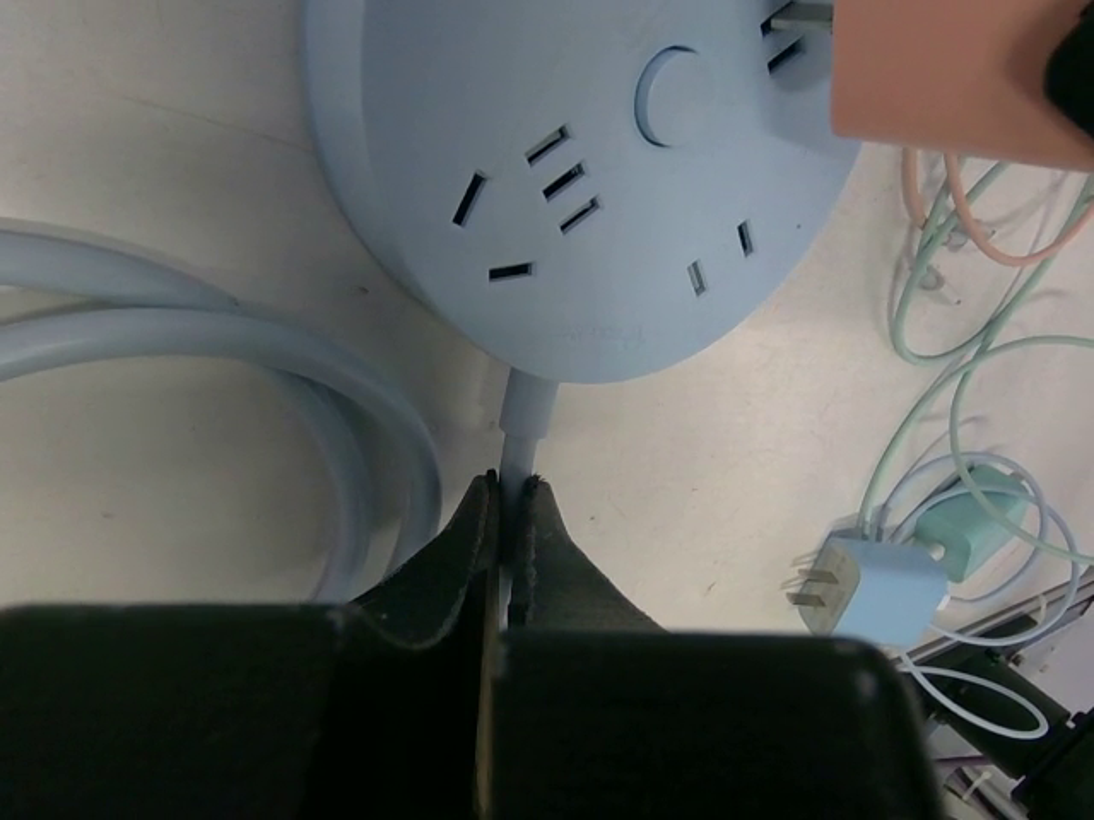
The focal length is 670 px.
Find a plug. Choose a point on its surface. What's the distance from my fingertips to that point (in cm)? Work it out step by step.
Where the fingertips would meet: pixel (517, 494), depth ~ 14.9 cm
Plug: pixel (872, 590), depth ~ 26.3 cm
Forward = object depth - fingertip depth = 26.3 - 14.9 = 11.4 cm
Right of the fingertips ~ 13.6 cm
Down from the fingertips ~ 5.2 cm
Total distance = sqrt(forward**2 + right**2 + down**2) = sqrt(11.4**2 + 13.6**2 + 5.2**2) = 18.5 cm
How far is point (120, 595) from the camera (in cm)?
12.8
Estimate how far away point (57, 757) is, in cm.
3.0
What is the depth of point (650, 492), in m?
0.200
